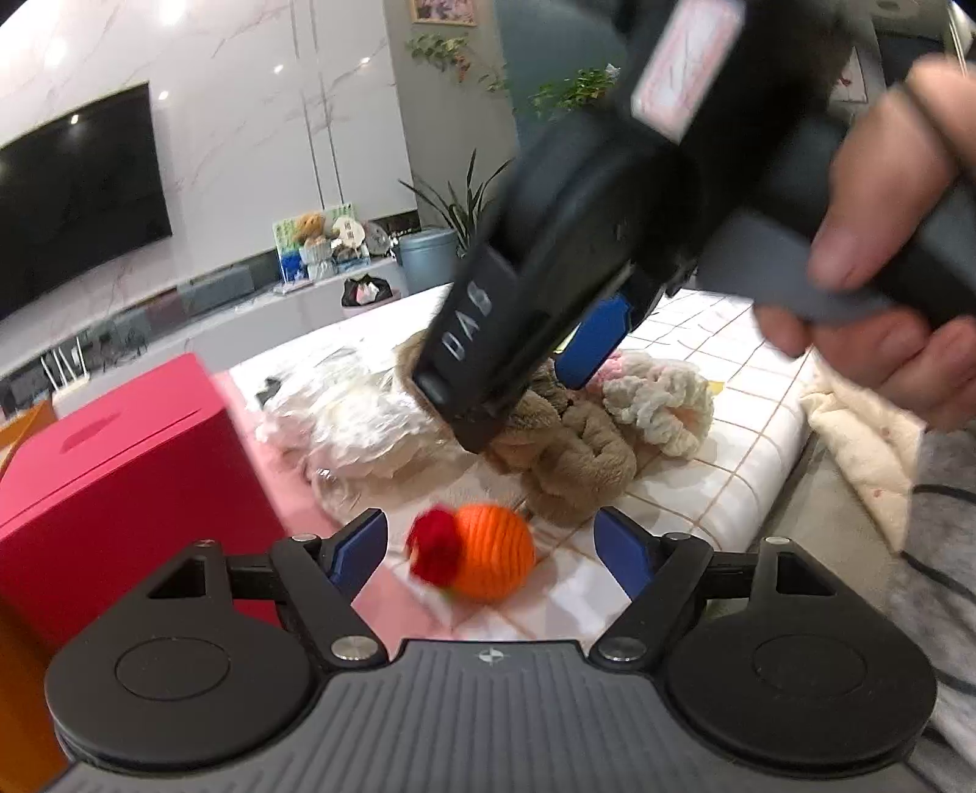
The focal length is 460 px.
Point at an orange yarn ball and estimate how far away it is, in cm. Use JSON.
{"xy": [488, 552], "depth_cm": 17.0}
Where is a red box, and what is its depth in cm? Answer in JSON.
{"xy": [116, 470], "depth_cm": 9.9}
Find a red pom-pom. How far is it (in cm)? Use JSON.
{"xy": [434, 549], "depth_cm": 17.0}
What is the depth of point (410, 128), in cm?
189.5
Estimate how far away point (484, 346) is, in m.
0.102
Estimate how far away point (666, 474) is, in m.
0.238
